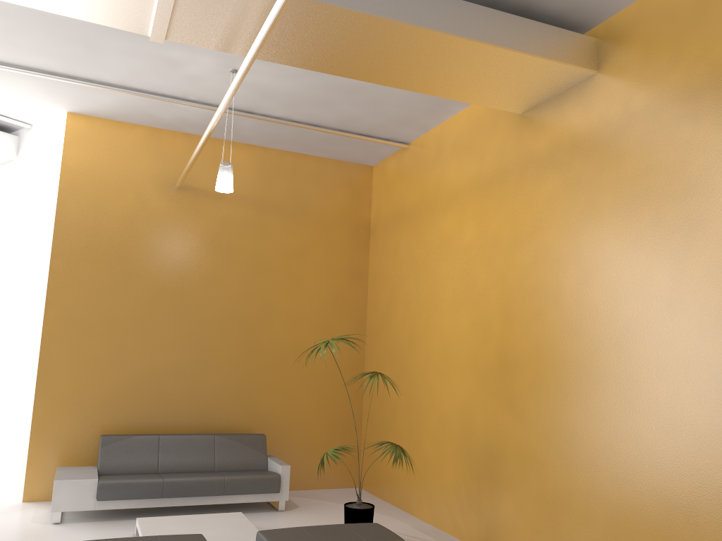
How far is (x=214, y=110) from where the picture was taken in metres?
7.26

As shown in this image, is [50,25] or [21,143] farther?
[21,143]

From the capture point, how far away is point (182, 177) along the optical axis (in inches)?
293

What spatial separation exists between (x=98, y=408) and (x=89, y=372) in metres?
0.44

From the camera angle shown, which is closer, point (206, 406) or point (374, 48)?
point (374, 48)

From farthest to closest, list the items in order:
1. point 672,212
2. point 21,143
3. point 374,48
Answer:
1. point 21,143
2. point 374,48
3. point 672,212

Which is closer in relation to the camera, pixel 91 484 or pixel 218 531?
pixel 218 531

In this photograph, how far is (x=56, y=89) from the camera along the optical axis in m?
6.84

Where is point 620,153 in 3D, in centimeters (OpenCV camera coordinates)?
(196, -88, 473)

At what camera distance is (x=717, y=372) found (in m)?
3.83

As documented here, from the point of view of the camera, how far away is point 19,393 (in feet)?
23.7

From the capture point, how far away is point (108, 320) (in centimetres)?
742

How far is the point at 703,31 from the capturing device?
4161 millimetres

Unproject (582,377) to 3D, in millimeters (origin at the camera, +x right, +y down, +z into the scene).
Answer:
(1721, 837, 4867)

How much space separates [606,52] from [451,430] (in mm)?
3860

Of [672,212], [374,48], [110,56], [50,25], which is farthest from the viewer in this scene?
[110,56]

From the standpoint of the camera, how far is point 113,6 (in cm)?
423

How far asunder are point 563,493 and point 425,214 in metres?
3.61

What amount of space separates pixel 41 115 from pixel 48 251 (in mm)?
1734

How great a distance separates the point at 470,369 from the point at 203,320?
3478 mm

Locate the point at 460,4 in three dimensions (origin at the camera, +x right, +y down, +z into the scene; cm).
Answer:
(73, -194, 455)

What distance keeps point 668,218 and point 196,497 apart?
5273 millimetres

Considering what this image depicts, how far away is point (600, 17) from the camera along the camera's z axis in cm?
498
